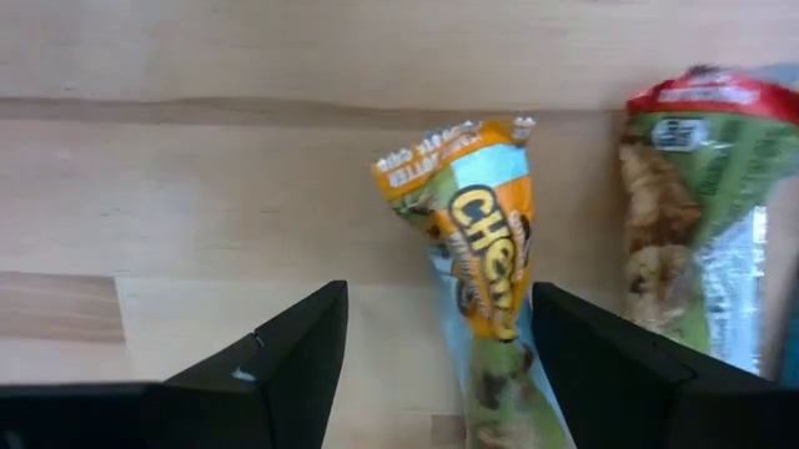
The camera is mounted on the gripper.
<question>To have a horizontal scan of the image reach the green-wrapped bar at x=693, y=212 before the orange-wrapped granola bar at x=481, y=293, should it begin at the left or right edge?</question>
<answer>right</answer>
<question>Which of the gripper's sides, left or right, faces away from the green-wrapped bar at x=693, y=212 from the wrist camera's view?</question>
<answer>left</answer>
